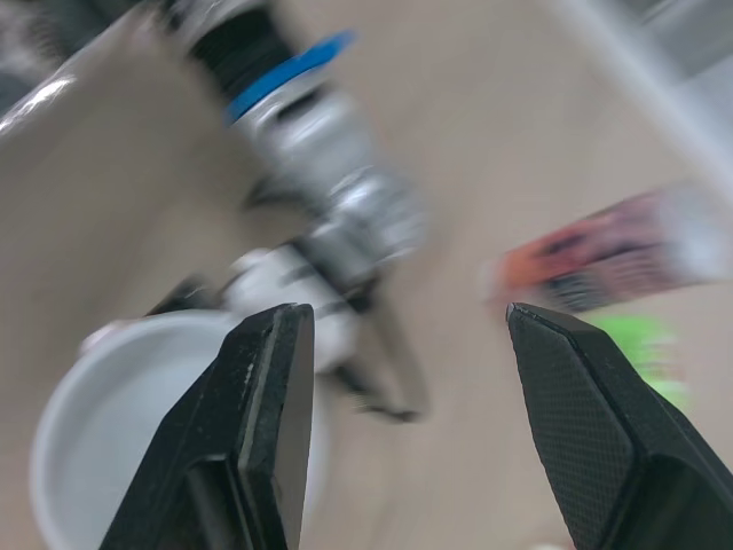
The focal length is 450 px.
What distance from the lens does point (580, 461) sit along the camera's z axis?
7.0cm

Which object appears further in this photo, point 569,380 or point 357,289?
point 357,289

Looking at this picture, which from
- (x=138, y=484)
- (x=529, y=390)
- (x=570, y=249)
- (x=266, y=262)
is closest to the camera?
(x=138, y=484)

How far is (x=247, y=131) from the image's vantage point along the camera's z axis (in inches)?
8.99

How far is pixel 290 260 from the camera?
22.5cm

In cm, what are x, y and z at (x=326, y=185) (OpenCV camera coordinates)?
(-2.1, -4.7, 23.5)

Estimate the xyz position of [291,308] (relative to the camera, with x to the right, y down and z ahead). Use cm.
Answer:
(-1.5, 0.7, 8.7)

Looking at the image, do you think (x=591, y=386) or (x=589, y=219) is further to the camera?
(x=589, y=219)

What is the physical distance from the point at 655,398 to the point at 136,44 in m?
0.331

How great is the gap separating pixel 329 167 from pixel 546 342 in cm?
17.5

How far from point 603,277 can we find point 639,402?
0.798 feet

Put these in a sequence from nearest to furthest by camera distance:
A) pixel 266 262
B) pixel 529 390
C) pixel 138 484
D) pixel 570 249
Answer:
pixel 138 484
pixel 529 390
pixel 266 262
pixel 570 249

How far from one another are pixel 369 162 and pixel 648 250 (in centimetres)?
16.6

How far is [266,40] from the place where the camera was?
22.7 cm

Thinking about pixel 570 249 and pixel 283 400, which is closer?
pixel 283 400

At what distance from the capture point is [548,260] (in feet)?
1.032

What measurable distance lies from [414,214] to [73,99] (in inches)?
8.12

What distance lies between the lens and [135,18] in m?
0.288

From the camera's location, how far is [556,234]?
1.063 ft

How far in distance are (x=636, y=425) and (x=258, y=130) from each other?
0.211 metres

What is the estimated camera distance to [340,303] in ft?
0.765

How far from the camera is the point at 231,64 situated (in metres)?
0.224

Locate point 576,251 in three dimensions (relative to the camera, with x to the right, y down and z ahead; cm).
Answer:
(13.8, -1.5, 29.6)
